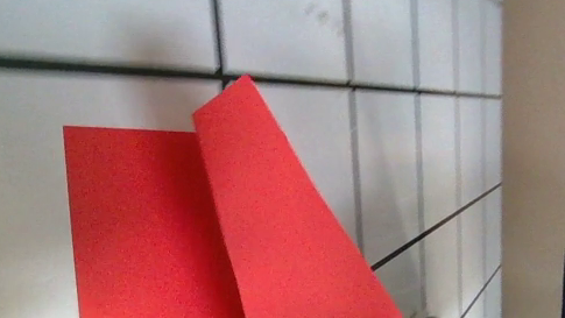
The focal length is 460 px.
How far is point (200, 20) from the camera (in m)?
0.149
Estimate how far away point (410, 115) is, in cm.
30.2
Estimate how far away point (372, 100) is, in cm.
25.4
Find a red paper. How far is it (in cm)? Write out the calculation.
Location: (319, 312)
Opposite edges: (242, 302), (368, 266)
Size in pixels = √((368 − 242)² + (302 − 266)²) = 131 px
Physical size ≈ 4.2 cm
Distance from the camera = focal length × physical size ÷ size in pixels = 460 × 4.2 ÷ 131 = 14.7 cm
